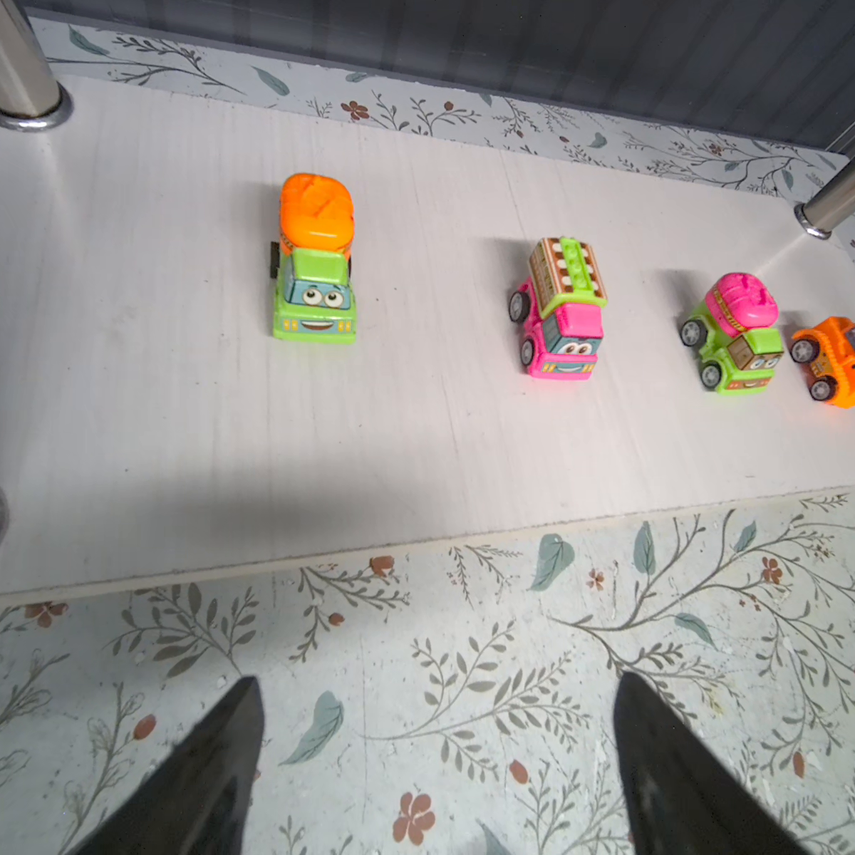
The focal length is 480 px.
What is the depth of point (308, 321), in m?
0.171
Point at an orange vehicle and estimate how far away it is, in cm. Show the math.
Pixel: (838, 348)
Edges: (835, 405), (840, 317)
Span in pixels = sqrt((840 - 835)**2 + (405 - 317)**2) = 88 px
Actual span ~ 4.6 cm
Depth = focal length * actual span / span in pixels = 480 * 4.6 / 88 = 25.1 cm
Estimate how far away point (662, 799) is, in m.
0.075
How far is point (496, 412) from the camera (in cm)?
19.7
